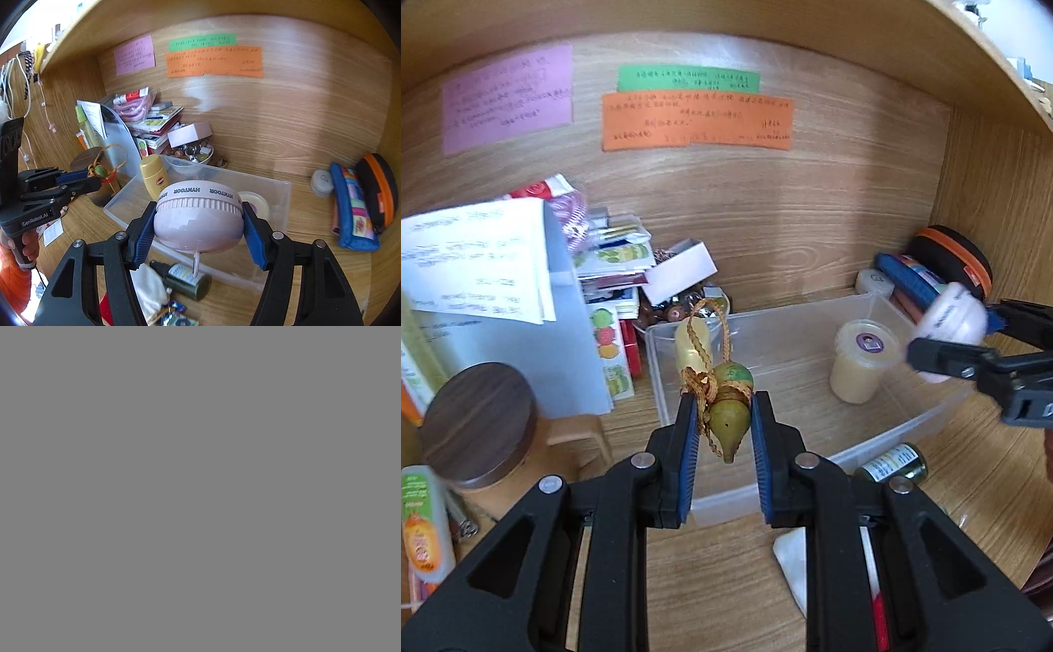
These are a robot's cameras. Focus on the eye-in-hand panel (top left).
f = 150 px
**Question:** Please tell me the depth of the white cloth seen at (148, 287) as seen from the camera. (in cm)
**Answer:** roughly 14.3cm

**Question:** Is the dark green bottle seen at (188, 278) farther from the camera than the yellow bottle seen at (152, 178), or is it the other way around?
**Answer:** the yellow bottle

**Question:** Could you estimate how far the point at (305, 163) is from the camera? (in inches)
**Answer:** roughly 11.6in

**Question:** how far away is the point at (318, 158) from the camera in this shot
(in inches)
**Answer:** roughly 10.8in

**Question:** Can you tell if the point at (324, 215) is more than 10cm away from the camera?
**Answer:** yes

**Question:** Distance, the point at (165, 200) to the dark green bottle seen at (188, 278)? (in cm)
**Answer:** roughly 12.8cm

